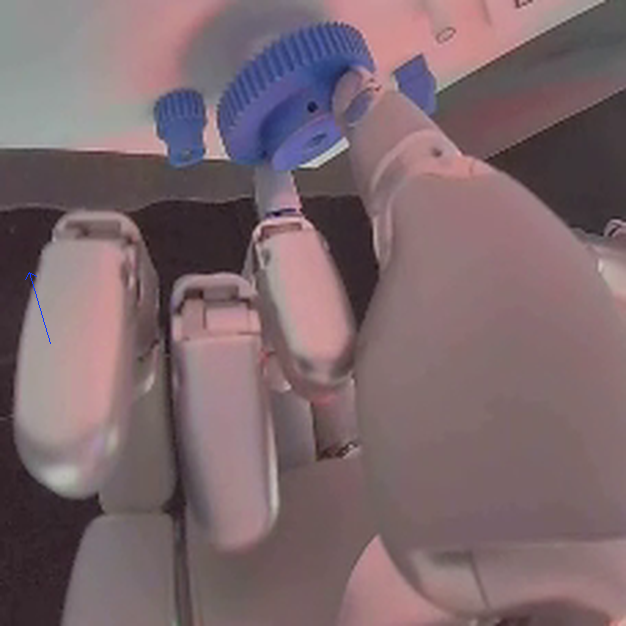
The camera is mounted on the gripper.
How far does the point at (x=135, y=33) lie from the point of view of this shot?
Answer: 0.098 m
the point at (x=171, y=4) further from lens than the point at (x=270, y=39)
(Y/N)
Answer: N
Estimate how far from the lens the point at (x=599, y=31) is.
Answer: 0.186 m
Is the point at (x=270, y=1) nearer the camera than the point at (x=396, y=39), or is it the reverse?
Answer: the point at (x=270, y=1)
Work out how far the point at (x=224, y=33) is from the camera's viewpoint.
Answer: 0.114 m
